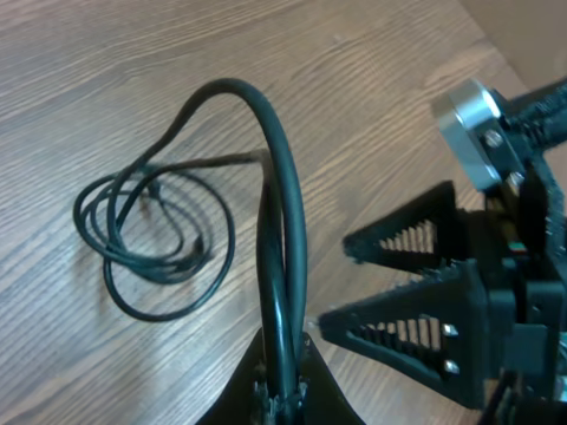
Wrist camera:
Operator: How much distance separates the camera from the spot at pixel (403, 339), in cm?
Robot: 19.4 centimeters
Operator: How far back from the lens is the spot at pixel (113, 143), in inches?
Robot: 15.4 inches
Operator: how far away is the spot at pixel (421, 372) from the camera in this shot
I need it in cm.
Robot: 17.7 centimeters
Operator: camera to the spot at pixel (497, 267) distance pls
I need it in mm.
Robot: 156 millimeters
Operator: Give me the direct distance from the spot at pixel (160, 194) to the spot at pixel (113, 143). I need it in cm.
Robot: 6.9 centimeters
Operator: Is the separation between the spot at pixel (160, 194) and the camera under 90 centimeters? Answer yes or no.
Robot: yes
